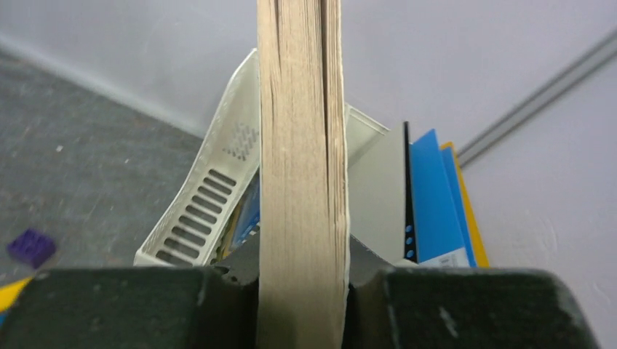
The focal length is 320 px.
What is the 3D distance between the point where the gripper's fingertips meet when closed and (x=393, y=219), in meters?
0.213

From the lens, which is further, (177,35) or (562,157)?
(177,35)

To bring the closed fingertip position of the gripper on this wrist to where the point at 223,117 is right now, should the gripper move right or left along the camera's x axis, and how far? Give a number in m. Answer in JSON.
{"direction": "left", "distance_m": 0.131}

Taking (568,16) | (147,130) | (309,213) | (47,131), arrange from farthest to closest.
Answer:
(147,130) > (47,131) > (568,16) > (309,213)

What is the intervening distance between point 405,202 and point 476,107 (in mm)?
333

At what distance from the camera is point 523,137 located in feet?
1.757

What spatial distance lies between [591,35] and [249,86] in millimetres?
514

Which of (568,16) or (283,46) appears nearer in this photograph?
(283,46)

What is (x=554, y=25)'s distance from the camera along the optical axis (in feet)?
1.502

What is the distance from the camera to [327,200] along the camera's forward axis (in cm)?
7.4

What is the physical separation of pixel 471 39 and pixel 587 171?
0.249m

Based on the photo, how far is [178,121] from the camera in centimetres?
65.3

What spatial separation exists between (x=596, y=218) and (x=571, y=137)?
13.4 centimetres

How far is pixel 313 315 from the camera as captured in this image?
70 millimetres

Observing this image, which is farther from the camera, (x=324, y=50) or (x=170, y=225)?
(x=170, y=225)

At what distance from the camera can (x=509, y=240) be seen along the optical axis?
483mm

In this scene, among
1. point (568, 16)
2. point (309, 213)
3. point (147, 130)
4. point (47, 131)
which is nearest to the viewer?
point (309, 213)

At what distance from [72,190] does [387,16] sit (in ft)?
1.817

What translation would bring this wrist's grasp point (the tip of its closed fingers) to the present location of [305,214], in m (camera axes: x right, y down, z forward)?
(0.001, -0.008, -0.077)

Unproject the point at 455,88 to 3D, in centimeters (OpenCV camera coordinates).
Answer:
(25.7, -15.2, 54.3)

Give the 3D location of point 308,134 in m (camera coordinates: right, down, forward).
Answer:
(0.000, -0.010, 0.075)

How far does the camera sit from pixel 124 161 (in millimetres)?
550

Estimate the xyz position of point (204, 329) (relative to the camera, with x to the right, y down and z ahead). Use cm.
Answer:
(-1.2, 1.7, 3.5)

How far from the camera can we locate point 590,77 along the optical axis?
0.473 meters

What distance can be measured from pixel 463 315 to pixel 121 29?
669 mm

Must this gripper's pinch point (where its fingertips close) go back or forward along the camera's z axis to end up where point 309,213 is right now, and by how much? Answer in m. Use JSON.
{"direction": "back", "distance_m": 0.077}

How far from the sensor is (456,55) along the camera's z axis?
50.3cm
